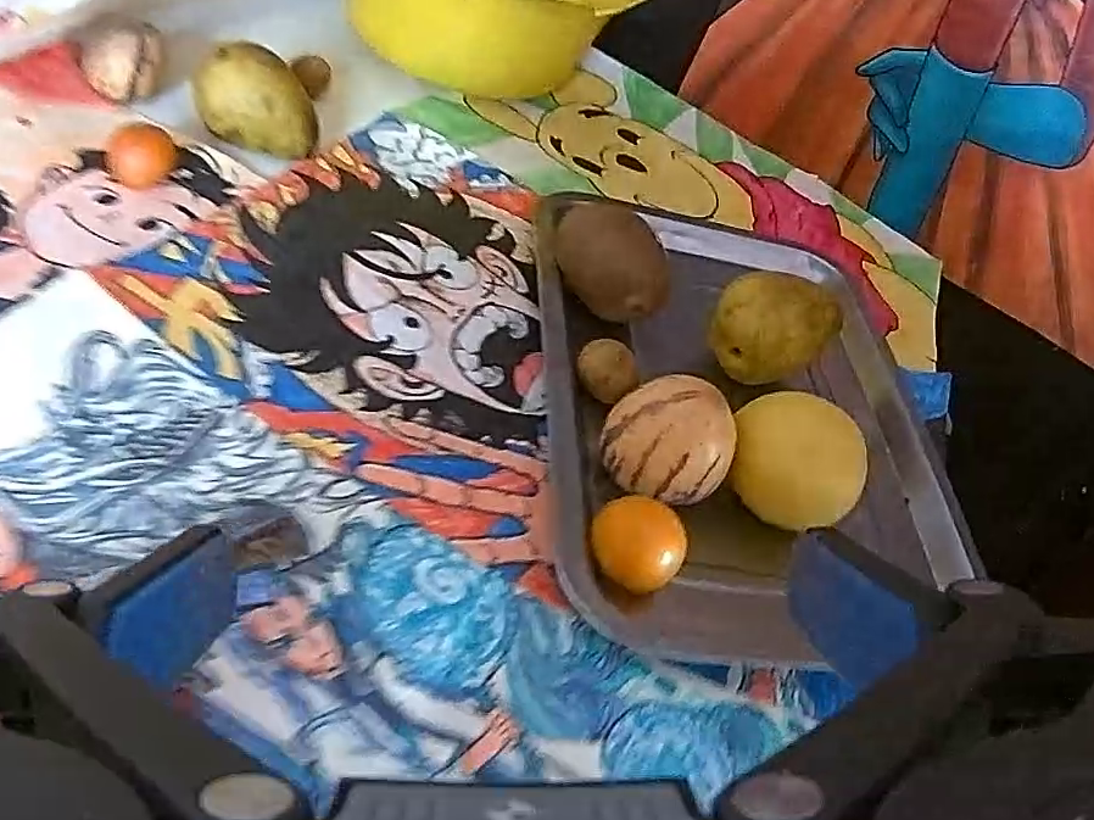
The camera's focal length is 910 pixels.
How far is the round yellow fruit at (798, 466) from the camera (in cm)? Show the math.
Actual span ≈ 5.7 cm
Edges: (792, 530), (806, 393)
Span in pixels = √((806 - 792)² + (530 - 393)²) = 138 px
Distance from the camera = focal length · actual span / span in pixels = 910 · 5.7 / 138 = 37.6 cm
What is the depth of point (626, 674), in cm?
28.5
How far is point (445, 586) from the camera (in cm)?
29.2
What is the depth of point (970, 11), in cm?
79.4
